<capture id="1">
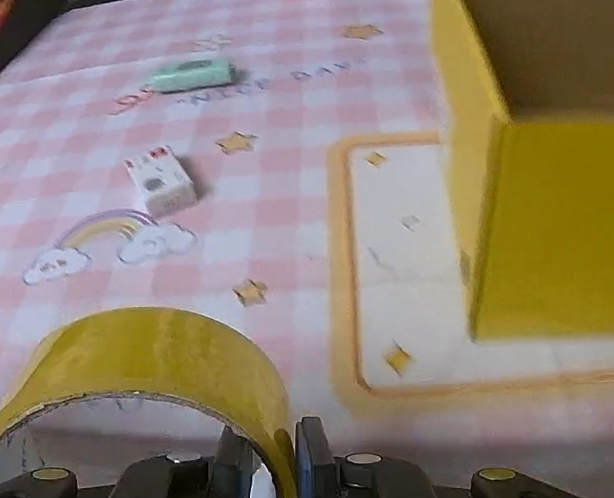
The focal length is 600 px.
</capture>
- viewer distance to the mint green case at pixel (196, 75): 47.5 cm
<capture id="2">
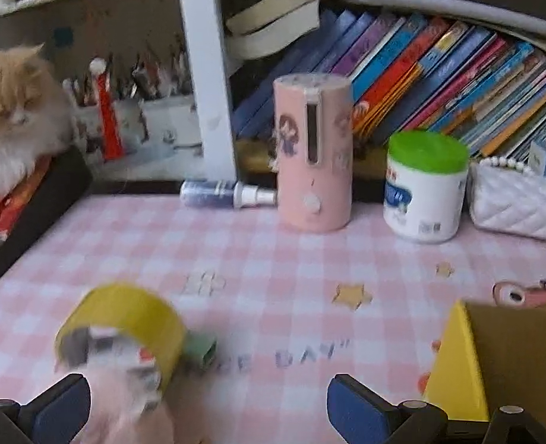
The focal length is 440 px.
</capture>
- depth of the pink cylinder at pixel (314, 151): 44.6 cm
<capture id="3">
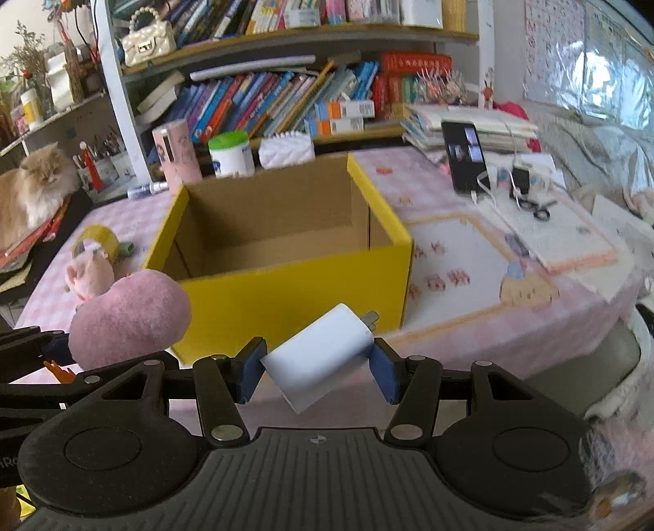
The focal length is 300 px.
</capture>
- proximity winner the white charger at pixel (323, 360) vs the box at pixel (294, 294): The white charger
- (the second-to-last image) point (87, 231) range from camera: 52.2 cm
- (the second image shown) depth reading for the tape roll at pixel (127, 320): 26.6 cm
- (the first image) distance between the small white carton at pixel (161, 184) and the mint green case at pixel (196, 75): 14.7 cm
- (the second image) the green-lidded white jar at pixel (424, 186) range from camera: 44.1 cm
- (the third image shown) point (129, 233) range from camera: 54.7 cm
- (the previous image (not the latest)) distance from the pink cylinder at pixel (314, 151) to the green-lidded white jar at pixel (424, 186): 11.9 cm
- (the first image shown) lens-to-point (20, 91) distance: 54.2 cm
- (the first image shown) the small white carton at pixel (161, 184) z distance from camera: 36.7 cm
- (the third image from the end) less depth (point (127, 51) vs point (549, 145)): Point (549, 145)
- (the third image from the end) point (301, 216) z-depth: 35.4 cm
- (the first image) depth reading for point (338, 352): 28.1 cm
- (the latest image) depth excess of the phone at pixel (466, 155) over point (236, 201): 8.9 cm
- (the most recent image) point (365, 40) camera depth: 69.0 cm
